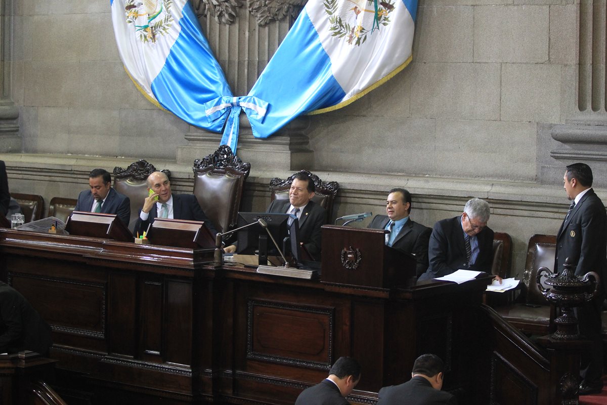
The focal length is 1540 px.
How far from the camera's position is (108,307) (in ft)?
30.6

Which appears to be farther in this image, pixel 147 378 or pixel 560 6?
pixel 560 6

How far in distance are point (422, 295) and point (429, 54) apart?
4892 millimetres

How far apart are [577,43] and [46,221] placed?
4011 mm

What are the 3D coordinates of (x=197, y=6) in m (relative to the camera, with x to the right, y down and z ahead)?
(-0.95, -1.76, 13.88)

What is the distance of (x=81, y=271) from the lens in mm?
9591

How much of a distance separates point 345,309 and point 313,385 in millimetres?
454

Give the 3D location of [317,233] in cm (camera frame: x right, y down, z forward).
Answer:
(10, 21, 1073)

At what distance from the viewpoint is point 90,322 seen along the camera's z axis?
948 centimetres

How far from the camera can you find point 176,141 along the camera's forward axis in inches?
572

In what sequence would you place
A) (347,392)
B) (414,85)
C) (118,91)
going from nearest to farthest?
(347,392) < (414,85) < (118,91)

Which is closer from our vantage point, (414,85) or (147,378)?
(147,378)

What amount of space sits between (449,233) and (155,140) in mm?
5458

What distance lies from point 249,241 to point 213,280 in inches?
21.0

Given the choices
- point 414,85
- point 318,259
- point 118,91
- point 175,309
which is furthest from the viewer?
point 118,91

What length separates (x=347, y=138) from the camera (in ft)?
43.0

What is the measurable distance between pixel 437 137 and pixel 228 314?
4.10 meters

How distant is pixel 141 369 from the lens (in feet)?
29.6

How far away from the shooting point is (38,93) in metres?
16.0

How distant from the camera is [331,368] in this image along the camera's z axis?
7.64 m

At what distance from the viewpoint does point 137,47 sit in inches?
568

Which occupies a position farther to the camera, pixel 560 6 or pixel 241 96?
pixel 241 96

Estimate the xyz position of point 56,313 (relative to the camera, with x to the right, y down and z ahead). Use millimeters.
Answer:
(-1566, 700, 9775)
